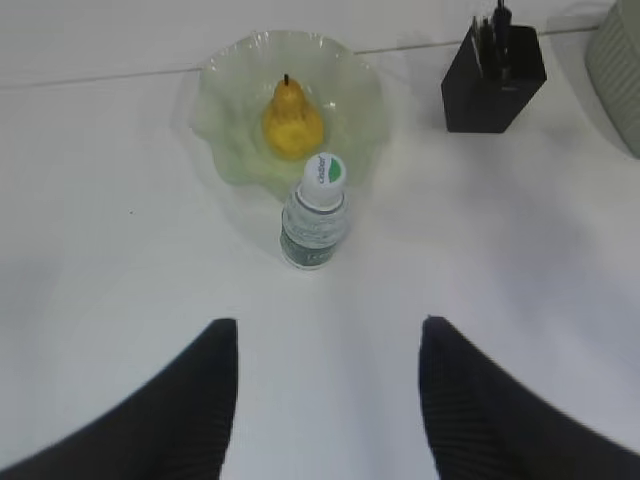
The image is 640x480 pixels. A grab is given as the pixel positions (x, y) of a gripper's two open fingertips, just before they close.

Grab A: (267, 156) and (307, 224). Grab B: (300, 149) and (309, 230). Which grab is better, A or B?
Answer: B

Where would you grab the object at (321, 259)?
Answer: [[287, 189], [353, 203]]

